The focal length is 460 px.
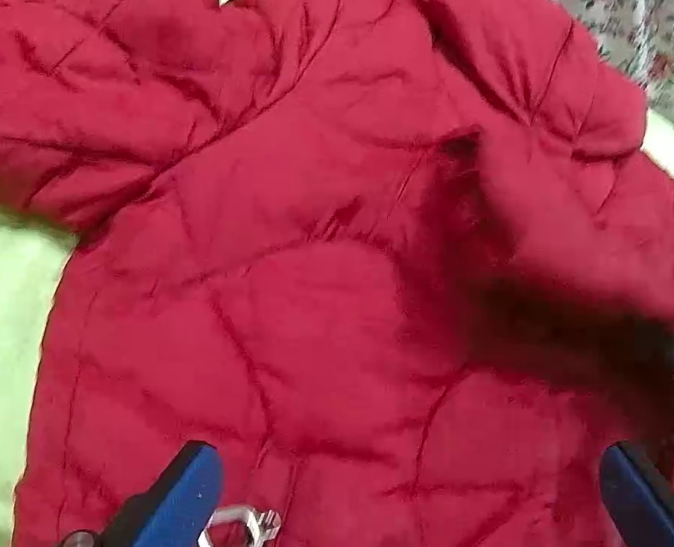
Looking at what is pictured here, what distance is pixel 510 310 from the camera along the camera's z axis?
214mm

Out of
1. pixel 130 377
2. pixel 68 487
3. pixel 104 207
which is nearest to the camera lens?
pixel 68 487

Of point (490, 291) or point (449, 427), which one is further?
point (490, 291)

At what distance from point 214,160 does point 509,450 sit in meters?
0.18

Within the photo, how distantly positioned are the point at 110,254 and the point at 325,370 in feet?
0.33

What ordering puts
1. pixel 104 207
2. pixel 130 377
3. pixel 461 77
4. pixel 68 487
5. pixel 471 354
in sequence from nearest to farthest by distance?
pixel 68 487 → pixel 130 377 → pixel 104 207 → pixel 471 354 → pixel 461 77

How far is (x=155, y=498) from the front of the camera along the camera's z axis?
0.08 m

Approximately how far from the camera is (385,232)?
205 millimetres

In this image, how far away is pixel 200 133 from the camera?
0.621 ft

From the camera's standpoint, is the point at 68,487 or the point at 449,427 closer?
the point at 68,487

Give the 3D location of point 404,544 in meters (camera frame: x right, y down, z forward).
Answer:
(0.023, 0.103, 0.152)

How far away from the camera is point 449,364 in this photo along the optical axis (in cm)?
19.2

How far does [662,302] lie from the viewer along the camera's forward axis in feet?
0.59

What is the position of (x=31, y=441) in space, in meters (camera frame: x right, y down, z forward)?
(-0.105, 0.051, 0.122)

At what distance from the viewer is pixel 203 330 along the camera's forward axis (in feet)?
0.54

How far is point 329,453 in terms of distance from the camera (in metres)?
0.16

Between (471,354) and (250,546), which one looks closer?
(250,546)

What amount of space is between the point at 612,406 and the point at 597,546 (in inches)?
3.14

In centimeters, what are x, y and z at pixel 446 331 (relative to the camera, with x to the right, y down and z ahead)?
(4.8, 2.5, 19.8)

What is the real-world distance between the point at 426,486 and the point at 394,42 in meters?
0.24

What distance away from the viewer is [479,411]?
0.19m

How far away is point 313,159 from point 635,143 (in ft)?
1.01

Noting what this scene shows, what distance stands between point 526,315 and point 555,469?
0.262 feet
